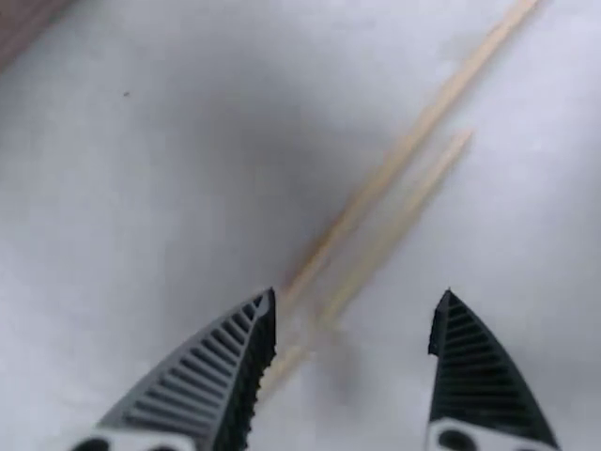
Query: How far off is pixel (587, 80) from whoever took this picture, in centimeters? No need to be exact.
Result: 13 cm
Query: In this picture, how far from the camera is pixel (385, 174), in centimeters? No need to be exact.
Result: 14 cm
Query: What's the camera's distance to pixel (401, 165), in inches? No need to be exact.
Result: 6 in
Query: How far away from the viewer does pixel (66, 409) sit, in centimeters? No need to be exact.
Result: 19 cm
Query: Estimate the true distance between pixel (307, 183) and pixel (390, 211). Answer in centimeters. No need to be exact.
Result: 3 cm
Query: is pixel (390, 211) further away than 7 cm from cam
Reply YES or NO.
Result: YES
